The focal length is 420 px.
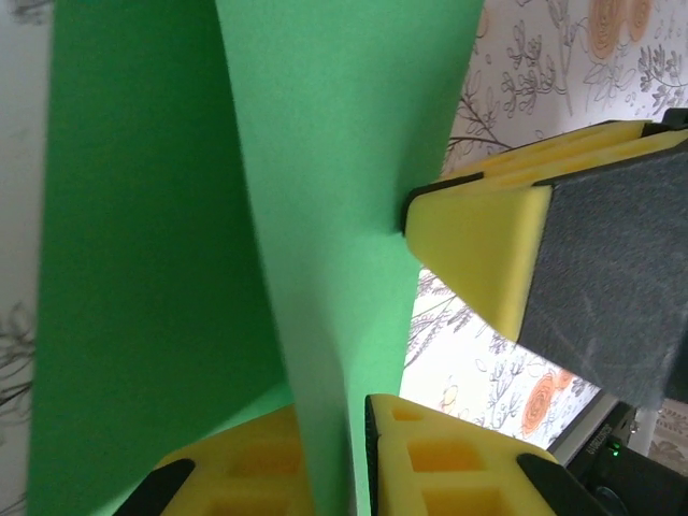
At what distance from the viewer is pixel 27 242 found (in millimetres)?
64

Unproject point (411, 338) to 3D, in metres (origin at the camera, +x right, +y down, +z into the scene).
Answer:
(0.021, 0.026, 0.140)

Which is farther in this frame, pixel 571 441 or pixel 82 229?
pixel 571 441

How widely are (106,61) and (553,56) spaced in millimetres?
154

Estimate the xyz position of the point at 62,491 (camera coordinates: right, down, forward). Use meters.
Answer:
(-0.053, 0.043, 0.077)

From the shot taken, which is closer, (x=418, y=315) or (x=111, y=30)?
(x=111, y=30)

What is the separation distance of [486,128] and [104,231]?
118 mm

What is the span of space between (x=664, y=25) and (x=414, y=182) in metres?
0.216

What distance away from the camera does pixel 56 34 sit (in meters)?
0.060

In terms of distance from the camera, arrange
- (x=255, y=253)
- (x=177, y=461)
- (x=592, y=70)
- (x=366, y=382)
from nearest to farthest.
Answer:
(x=177, y=461)
(x=255, y=253)
(x=366, y=382)
(x=592, y=70)

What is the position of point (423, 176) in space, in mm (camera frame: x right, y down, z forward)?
(22, -24, 122)

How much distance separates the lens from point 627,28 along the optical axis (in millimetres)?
196

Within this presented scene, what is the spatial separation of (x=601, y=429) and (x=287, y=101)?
41.1 cm

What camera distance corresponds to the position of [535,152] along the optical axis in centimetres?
12.0

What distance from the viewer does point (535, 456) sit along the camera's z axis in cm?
6.2

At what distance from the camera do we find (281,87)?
85mm

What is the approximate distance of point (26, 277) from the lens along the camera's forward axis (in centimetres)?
6.5

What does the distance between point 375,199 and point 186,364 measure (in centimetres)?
6.1

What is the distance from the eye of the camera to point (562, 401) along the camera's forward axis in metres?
0.275

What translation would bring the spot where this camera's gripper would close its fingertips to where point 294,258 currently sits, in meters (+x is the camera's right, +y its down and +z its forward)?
(-0.014, -0.034, 0.005)

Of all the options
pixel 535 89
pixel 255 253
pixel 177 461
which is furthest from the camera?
pixel 535 89

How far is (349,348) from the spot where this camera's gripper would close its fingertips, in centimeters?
2.7

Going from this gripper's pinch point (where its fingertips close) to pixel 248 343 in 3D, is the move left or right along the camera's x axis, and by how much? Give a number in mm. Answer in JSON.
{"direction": "left", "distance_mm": 25}

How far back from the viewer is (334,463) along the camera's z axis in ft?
0.248

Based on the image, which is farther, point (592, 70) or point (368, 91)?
point (592, 70)

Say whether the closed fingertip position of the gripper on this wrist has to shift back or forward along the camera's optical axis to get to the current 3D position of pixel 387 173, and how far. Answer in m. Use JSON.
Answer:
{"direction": "forward", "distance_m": 0.019}

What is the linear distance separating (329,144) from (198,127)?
0.101ft
